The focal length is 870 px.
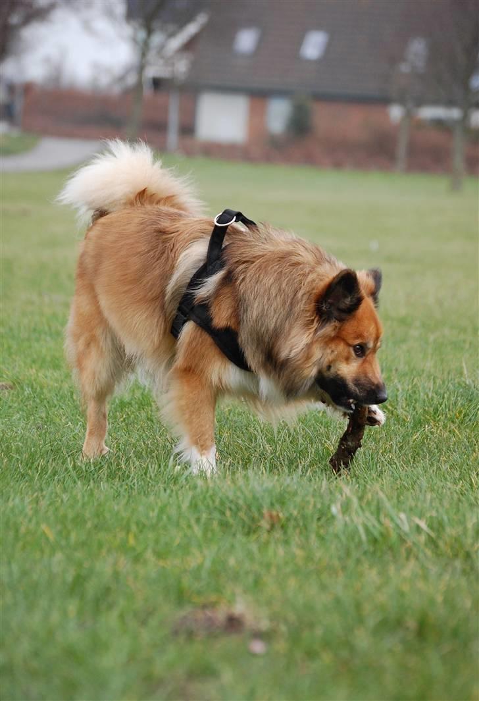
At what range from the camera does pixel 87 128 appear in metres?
51.3

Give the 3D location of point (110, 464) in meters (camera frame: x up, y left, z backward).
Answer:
(-0.61, 0.69, -4.68)

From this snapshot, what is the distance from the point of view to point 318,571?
10.2ft

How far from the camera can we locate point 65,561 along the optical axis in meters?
3.12

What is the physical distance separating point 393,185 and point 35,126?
995 inches

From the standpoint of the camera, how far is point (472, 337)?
28.1ft

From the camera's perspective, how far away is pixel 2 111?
6412 cm

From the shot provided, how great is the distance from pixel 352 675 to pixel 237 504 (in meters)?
1.24

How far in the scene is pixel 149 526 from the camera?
3.49 meters

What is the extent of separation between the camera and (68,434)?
546 centimetres

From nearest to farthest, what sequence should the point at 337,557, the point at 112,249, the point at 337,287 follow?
the point at 337,557
the point at 337,287
the point at 112,249

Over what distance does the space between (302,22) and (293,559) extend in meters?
55.6

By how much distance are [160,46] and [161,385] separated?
38.1m

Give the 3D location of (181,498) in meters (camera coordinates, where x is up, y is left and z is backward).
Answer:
(-0.64, 0.25, -3.77)

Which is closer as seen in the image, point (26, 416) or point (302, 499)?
point (302, 499)

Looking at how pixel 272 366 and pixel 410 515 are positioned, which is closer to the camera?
pixel 410 515

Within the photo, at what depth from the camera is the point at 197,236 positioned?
4922mm

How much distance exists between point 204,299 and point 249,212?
15.5 meters

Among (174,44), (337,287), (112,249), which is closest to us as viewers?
(337,287)

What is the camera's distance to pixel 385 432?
5410 millimetres

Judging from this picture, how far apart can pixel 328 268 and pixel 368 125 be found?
46.9 metres

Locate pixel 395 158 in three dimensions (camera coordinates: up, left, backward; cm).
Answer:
(1053, -857, -4791)
